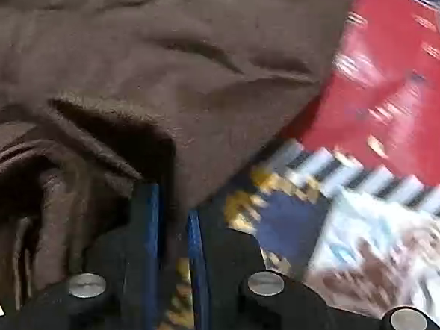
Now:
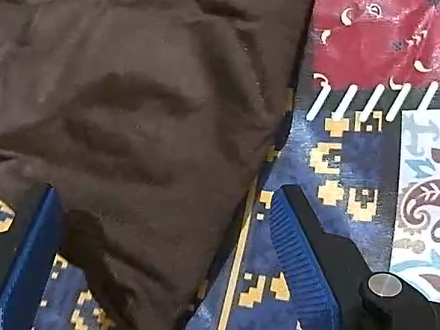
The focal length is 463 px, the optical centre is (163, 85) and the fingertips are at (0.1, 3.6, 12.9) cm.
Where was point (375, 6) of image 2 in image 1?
[348, 60]
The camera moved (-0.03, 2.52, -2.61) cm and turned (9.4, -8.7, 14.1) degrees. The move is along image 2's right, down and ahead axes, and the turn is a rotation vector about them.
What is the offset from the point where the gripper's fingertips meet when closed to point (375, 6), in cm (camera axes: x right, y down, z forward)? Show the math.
Same point in image 1: (348, 60)
Lens distortion: large, but it has little effect on this depth
Without the rotation = (348, 60) rotated by (-9.4, 8.7, -14.1) degrees = (431, 80)
Shift in y = 80 − 6 = 74 px
Pixels from centre = 80 − 85 = -5 px
Depth = (focal length × move down − pixels from centre × move ahead) ÷ shift = (463 × 2.52 − (-5) × (-2.61)) ÷ 74 = (1166.76 − 13.05) ÷ 74 = 1153.71 ÷ 74 = 15.6 cm
Right of the camera ≈ 7.8 cm
Down from the camera ≈ -2.9 cm
Offset = (right, down, depth) − fingertips = (7.8, -2.9, 15.6) − (0.1, 3.6, 12.9) = (7.7, -6.5, 2.7) cm
Between the fingers? no
